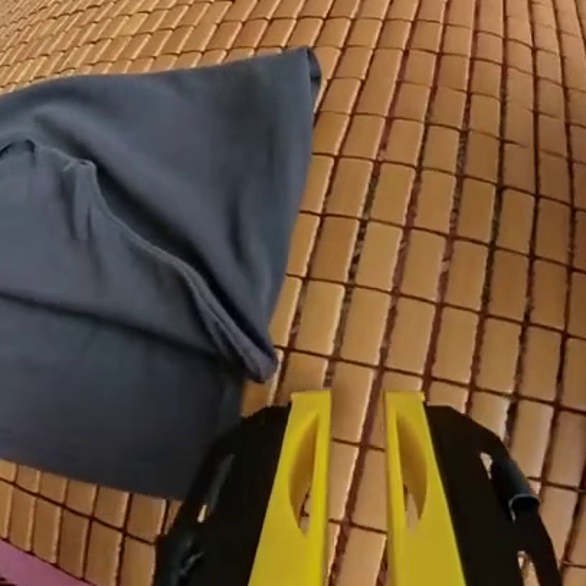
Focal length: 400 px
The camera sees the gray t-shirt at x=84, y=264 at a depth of 268 mm.
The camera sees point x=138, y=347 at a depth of 236 mm.
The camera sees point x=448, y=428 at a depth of 91 mm.
